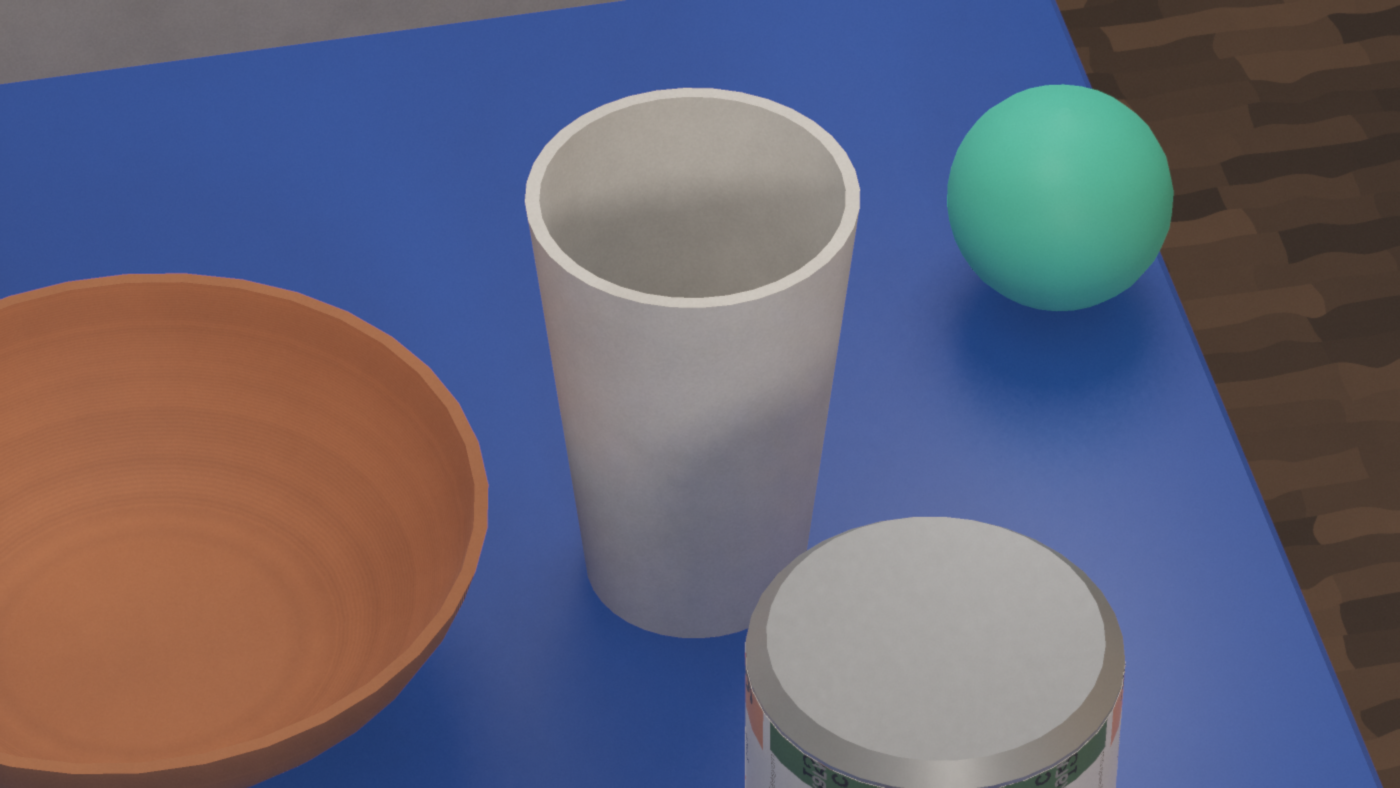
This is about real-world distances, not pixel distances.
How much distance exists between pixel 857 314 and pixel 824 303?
0.466 feet

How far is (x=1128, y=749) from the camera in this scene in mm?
1101

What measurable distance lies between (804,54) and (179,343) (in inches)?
8.11

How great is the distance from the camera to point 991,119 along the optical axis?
1.184m

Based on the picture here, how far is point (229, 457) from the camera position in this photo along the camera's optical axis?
3.780ft

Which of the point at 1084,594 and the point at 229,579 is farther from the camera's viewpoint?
the point at 229,579

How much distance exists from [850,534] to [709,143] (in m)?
0.137

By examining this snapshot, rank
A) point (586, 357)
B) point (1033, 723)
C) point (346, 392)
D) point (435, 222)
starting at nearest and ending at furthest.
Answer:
point (1033, 723), point (586, 357), point (346, 392), point (435, 222)

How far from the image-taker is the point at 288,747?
3.437 ft

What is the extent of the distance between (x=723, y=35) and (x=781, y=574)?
31.9 centimetres

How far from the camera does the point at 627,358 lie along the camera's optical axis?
1060 millimetres

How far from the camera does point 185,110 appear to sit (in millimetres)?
1262

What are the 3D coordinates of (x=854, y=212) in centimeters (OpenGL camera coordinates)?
(3.3, 3.9, -106.5)

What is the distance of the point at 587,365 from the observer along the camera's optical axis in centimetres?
107.0

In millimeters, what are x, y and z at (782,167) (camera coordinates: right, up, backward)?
(18, 50, -1096)

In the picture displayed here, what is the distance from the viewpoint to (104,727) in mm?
1102

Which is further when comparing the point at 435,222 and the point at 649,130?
the point at 435,222
